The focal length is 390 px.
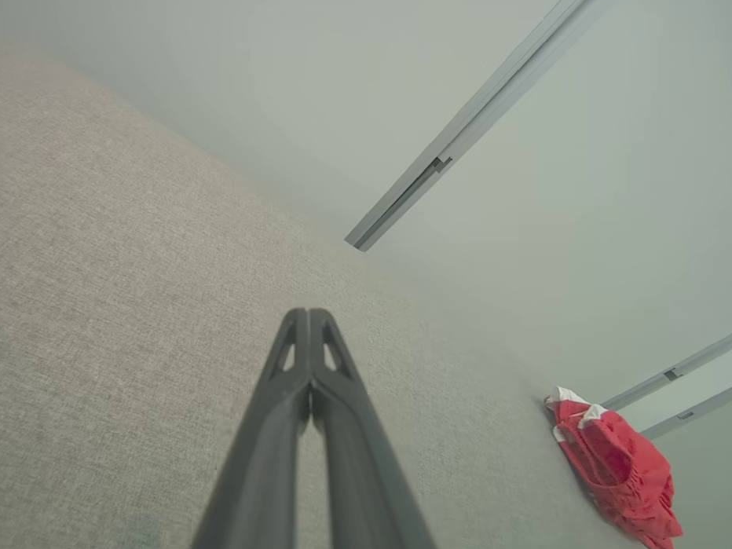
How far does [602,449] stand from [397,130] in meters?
0.587

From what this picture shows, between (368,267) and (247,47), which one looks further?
(247,47)

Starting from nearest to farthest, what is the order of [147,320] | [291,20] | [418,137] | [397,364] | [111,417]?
[111,417] < [147,320] < [397,364] < [291,20] < [418,137]

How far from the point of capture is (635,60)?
726 millimetres

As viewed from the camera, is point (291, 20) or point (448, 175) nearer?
point (291, 20)

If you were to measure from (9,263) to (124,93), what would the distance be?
580mm

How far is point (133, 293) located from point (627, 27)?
858 mm

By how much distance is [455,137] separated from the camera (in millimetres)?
767

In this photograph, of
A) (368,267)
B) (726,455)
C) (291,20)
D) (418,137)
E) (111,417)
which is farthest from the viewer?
(726,455)

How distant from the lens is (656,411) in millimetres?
1212

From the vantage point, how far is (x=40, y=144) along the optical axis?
0.813ft

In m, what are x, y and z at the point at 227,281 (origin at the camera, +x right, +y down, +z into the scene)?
(-0.104, 0.005, 0.282)

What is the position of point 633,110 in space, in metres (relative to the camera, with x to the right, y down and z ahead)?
(0.499, -0.307, 0.782)

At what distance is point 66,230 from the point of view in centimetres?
21.4

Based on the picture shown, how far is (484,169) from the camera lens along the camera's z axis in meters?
0.813

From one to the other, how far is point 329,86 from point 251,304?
52.0 cm

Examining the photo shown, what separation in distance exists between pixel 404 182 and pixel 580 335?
69.5 cm

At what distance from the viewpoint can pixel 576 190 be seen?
0.864m

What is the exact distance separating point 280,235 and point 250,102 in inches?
15.34

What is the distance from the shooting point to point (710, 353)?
1186 mm

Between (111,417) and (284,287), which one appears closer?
(111,417)

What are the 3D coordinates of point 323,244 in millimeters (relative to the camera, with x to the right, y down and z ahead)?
(-50, -35, 452)

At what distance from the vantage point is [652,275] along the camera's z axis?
1.022 meters
